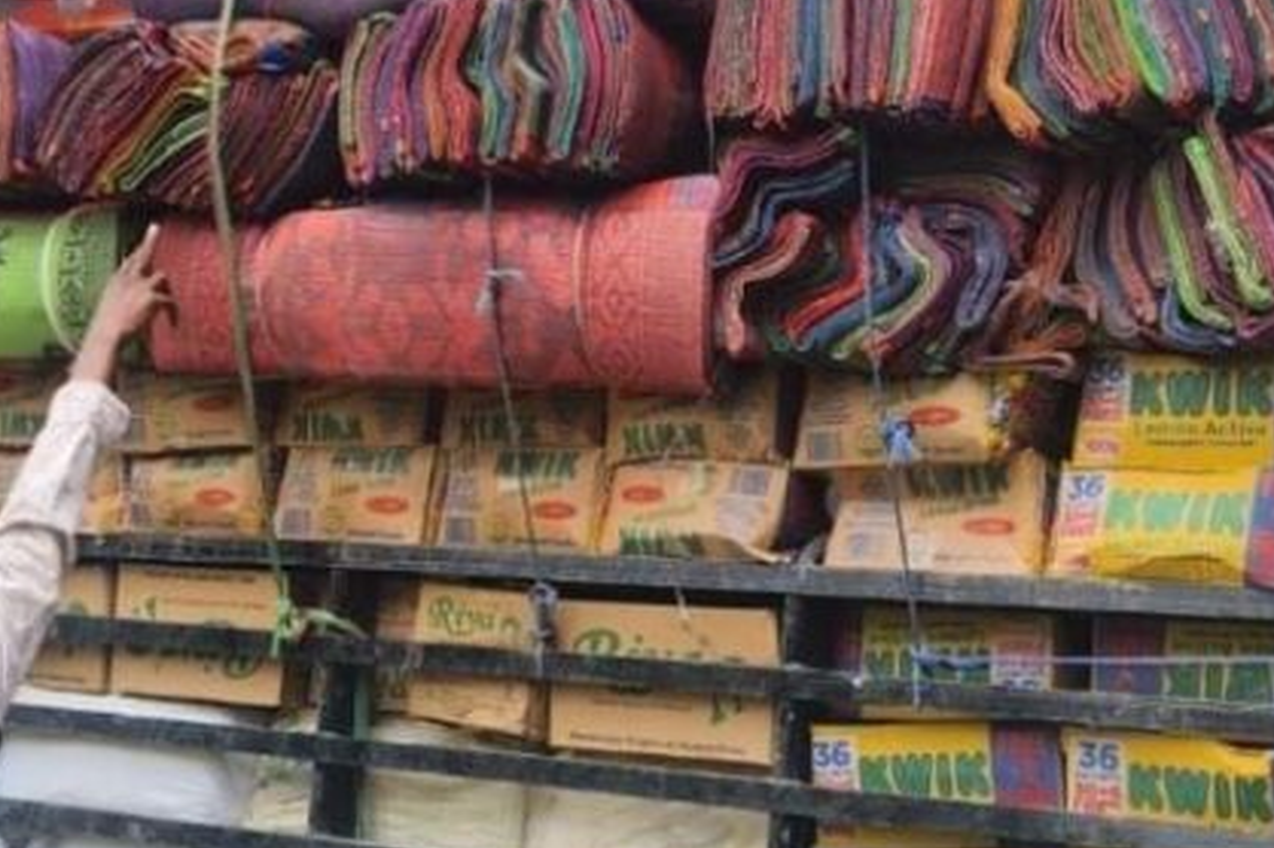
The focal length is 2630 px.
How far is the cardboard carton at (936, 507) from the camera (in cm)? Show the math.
Edge pixels: (829, 514), (1049, 514)
Physical span ≈ 26.9 cm
Apparent span = 1049 - 829 = 220 px
Depth = focal length * physical span / apparent span = 2630 * 26.9 / 220 = 321.6 cm
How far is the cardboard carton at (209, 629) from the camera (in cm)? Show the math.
Edge pixels: (107, 669), (288, 669)
Physical span ≈ 26.1 cm
Apparent span = 288 - 107 = 181 px
Depth = focal length * physical span / apparent span = 2630 * 26.1 / 181 = 379.2 cm
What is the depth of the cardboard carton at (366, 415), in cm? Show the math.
Edge pixels: (280, 415), (436, 421)
Physical span ≈ 22.2 cm
Apparent span = sqrt((436 - 280)^2 + (421 - 415)^2) = 156 px
Depth = focal length * physical span / apparent span = 2630 * 22.2 / 156 = 374.3 cm
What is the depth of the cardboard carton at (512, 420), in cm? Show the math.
Edge pixels: (440, 420), (605, 420)
Physical span ≈ 22.4 cm
Apparent span = 605 - 440 = 165 px
Depth = focal length * physical span / apparent span = 2630 * 22.4 / 165 = 357.0 cm
